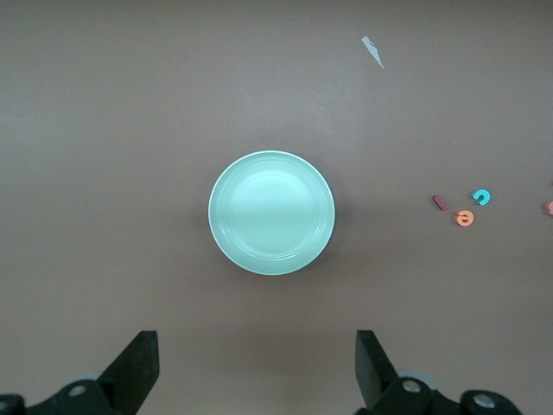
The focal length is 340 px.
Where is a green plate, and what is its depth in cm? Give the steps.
Pixel: (271, 203)
Opposite edges: (227, 168), (316, 257)
Apparent size = sqrt((316 - 227)^2 + (257 - 168)^2) = 126 px
Actual size: about 19.6 cm
Distance from the camera = focal length * actual size / apparent size = 340 * 19.6 / 126 = 52.9 cm
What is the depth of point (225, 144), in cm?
53.2
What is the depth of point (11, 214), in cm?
56.9
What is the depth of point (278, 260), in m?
0.542
